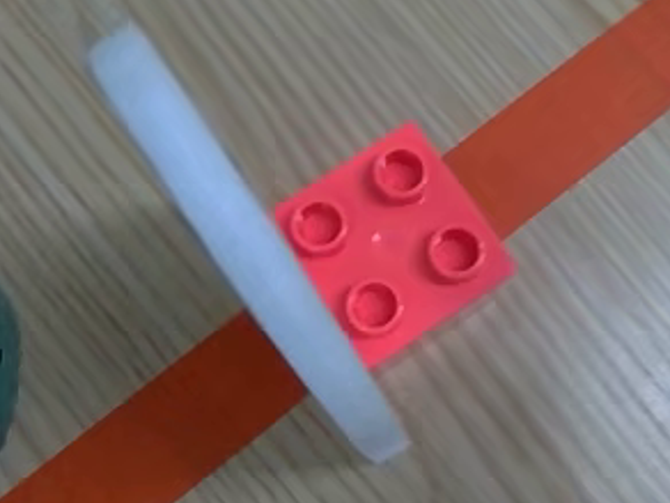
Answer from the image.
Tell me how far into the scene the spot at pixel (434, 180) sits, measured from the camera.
Maybe 153 millimeters.
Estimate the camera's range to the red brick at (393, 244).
I'd say 150 millimeters.
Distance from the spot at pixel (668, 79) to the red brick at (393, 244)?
The distance is about 70 millimeters.
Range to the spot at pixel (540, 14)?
The camera is 179 millimeters from the spot at pixel (540, 14).
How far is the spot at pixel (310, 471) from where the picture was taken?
Close to 163 millimeters.
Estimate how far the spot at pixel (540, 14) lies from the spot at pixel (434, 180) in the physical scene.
I get 51 millimeters.
